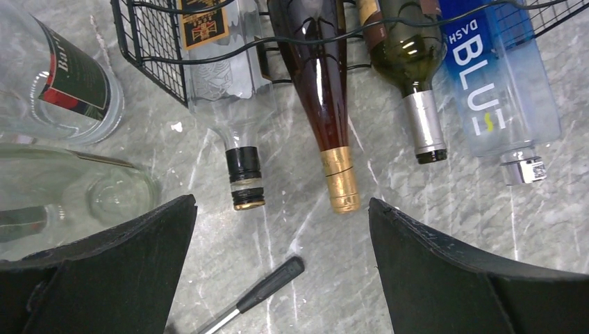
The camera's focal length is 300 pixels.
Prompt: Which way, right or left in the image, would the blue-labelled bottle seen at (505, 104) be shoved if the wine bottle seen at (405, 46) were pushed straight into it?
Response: Right

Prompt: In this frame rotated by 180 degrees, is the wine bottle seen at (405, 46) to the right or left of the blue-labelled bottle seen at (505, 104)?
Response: Right

